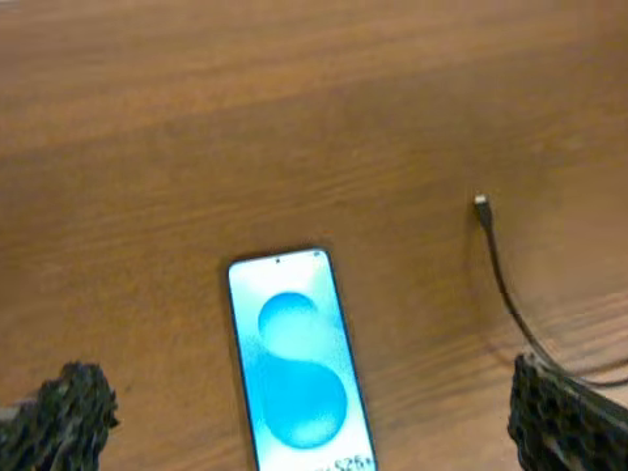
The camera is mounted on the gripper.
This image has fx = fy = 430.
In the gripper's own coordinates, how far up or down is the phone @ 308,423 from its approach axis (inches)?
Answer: down: 6.2
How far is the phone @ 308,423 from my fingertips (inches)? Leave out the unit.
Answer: 7.9
